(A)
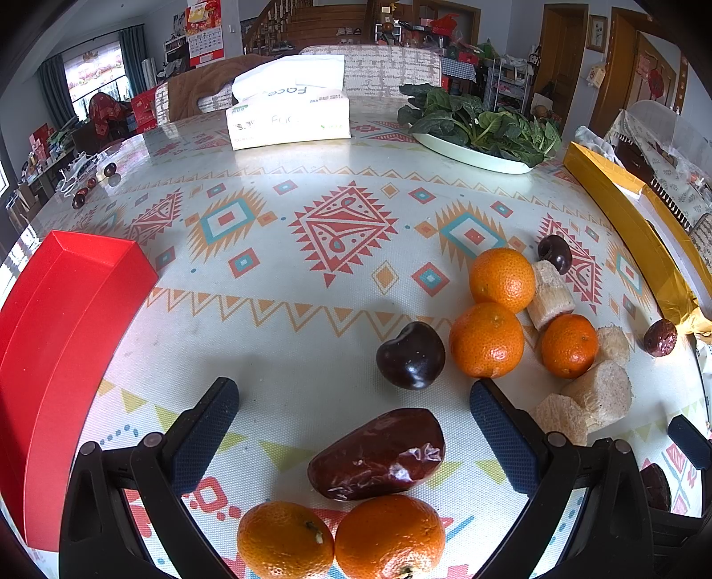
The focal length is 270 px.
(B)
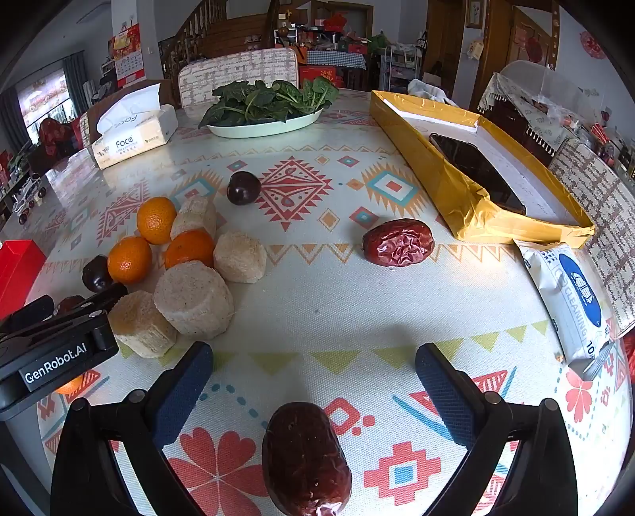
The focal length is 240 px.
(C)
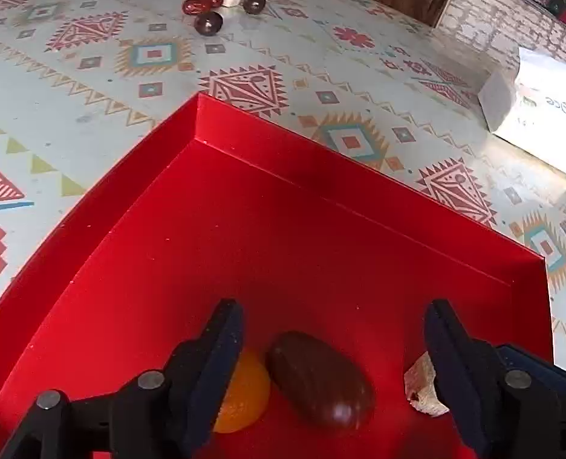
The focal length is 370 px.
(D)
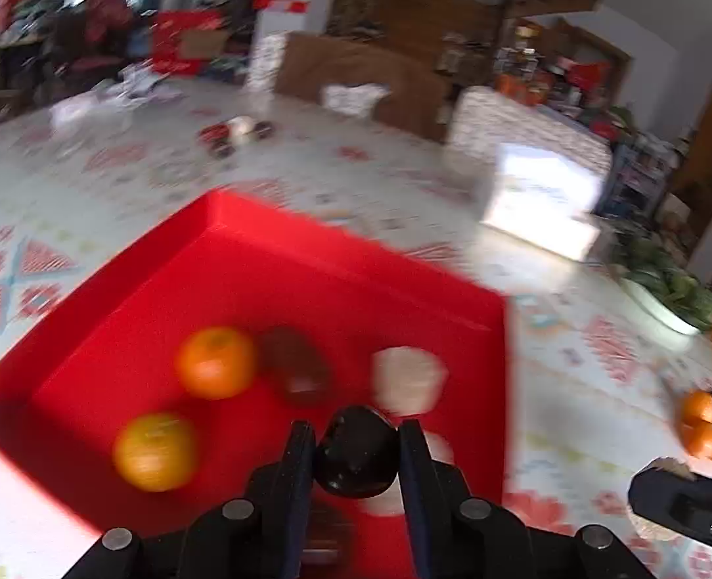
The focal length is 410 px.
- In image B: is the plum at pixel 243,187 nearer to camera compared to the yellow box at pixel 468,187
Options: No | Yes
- No
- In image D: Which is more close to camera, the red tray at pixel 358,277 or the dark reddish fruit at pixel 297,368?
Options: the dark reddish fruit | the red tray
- the dark reddish fruit
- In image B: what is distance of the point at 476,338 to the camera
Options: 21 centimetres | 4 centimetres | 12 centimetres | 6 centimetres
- 12 centimetres
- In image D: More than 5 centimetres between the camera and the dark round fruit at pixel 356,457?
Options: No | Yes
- Yes
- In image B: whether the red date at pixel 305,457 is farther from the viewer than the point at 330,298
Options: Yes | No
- No
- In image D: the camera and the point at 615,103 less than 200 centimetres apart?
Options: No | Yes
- No
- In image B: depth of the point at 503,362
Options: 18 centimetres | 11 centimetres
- 11 centimetres
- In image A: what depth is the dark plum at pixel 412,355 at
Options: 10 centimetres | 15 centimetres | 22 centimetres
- 10 centimetres
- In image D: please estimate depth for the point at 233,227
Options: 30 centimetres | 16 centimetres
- 30 centimetres
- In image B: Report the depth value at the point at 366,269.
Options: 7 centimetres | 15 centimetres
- 15 centimetres
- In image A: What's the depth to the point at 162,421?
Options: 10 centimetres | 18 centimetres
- 10 centimetres
